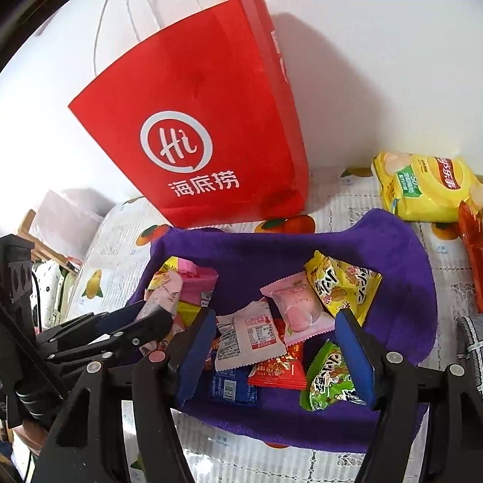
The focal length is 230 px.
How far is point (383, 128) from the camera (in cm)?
27.0
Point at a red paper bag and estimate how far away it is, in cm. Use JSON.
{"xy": [193, 113], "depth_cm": 16.9}
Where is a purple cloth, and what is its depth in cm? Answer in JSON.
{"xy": [381, 243], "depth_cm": 22.1}
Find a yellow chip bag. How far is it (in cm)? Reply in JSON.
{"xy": [342, 285], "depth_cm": 19.4}
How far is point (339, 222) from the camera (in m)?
0.291
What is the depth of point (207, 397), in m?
0.193
